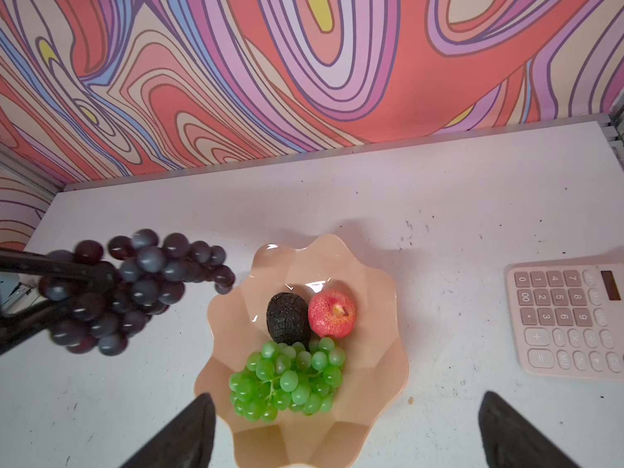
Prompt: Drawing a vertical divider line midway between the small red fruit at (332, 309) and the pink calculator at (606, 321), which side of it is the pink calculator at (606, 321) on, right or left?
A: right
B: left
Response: A

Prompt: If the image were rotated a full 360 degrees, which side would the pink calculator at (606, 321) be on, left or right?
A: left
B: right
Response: B

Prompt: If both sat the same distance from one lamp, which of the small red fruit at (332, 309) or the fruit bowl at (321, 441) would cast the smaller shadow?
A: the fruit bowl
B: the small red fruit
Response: B

